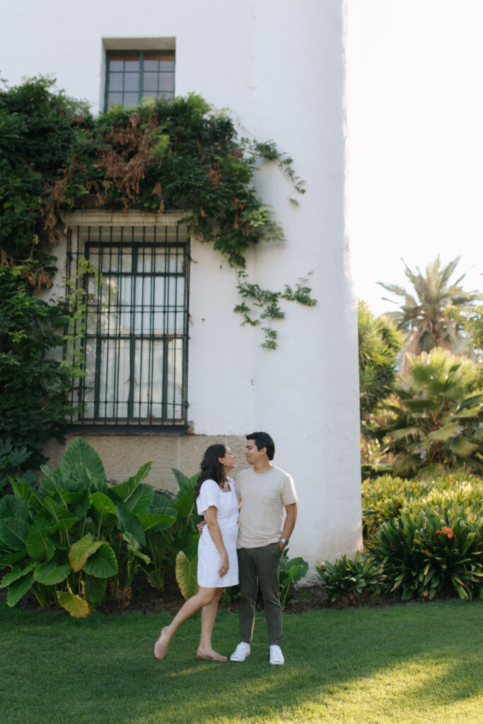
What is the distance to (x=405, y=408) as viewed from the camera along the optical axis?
11.6 metres

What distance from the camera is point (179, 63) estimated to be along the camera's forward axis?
26.9 feet

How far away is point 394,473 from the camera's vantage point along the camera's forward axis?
37.8 ft

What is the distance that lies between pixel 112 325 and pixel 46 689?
15.6 feet

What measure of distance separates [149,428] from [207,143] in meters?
3.69

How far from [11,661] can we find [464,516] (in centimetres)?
490

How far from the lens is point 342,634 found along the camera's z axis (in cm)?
529

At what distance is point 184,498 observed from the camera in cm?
604

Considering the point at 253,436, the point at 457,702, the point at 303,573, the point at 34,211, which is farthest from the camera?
the point at 34,211

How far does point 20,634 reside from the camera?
520 centimetres

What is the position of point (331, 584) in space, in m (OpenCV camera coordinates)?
(0.91, 2.27, 6.26)

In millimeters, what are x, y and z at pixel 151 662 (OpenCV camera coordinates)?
(-673, 2256, 4605)

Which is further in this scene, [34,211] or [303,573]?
[34,211]

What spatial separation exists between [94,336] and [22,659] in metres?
4.15

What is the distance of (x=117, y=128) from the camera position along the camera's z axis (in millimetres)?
7727

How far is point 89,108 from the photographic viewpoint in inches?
316

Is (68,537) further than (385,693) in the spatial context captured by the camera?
Yes

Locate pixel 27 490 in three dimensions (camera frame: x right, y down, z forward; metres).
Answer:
(-1.97, 1.18, 5.66)

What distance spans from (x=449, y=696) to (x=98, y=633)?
2.88m

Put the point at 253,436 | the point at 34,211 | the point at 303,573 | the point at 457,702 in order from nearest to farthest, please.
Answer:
the point at 457,702
the point at 253,436
the point at 303,573
the point at 34,211

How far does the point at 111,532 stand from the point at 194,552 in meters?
0.81

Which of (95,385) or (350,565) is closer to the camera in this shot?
(350,565)

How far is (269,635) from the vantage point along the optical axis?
461cm
